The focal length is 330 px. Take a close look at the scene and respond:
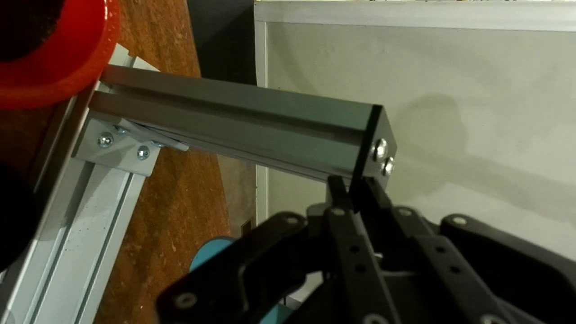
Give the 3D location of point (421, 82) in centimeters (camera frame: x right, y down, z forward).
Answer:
(56.3, -34.8, 142.1)

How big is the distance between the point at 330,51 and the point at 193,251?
1.310 m

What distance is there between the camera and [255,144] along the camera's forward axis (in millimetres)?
186

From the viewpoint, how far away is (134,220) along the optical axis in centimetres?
36.5

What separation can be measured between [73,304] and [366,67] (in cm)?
144.4

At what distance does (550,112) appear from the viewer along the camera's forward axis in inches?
48.78

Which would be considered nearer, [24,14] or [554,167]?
[24,14]

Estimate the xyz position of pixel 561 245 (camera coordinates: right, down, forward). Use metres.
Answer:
(1.138, 0.345, 1.387)

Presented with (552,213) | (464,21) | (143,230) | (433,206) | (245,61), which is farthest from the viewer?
(245,61)

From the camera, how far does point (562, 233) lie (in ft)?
4.497

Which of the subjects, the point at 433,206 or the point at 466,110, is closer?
the point at 466,110

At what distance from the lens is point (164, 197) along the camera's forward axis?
398 mm

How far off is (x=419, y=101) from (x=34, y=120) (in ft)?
4.748

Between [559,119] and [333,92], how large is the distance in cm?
90.8

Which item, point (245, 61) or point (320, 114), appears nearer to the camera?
point (320, 114)

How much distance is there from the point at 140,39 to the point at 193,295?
322 mm

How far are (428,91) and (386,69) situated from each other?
20.4cm

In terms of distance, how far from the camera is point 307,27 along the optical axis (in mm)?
1573

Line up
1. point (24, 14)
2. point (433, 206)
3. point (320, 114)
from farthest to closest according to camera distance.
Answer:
point (433, 206), point (24, 14), point (320, 114)

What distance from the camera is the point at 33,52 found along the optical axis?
0.727 ft

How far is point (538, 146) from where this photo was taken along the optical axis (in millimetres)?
1303

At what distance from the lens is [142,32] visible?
0.335m

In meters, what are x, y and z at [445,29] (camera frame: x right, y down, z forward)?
(0.610, -0.524, 1.298)
